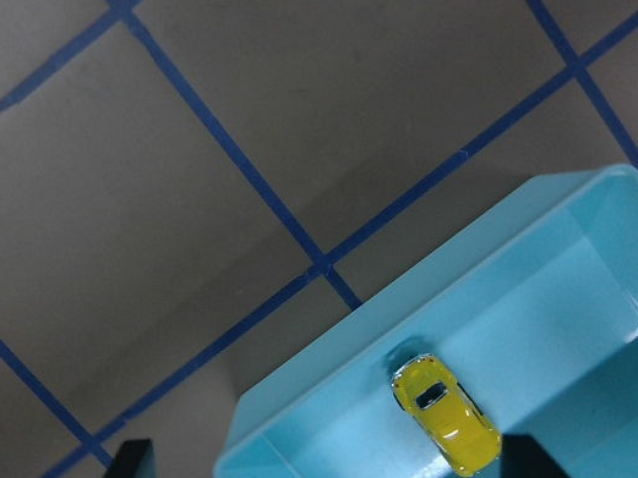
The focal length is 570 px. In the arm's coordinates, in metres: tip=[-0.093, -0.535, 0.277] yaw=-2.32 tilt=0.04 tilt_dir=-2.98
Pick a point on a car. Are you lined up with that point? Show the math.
Car: pixel (427, 389)
Where the gripper would land: (285, 276)
Gap right in the picture ≈ 0.104 m
Gap up in the picture ≈ -0.084 m
Picture right, in the arm's axes = (cos(yaw), sin(yaw)) = (cos(-2.32), sin(-2.32)) = (-0.681, -0.732)
Picture up, in the arm's axes = (-sin(yaw), cos(yaw)) = (0.732, -0.681)
Move = gap right × picture right + gap up × picture up = 0.104 × (-0.681, -0.732) + (-0.084) × (0.732, -0.681) = (-0.132, -0.019) m
Goal = tip + move = (-0.093, -0.535) + (-0.132, -0.019) = (-0.225, -0.554) m
Distance to move = √((-0.132)² + (-0.019)²) = 0.133 m
Lined up (within 0.02 m)? 0.133 ≥ 0.02, so no
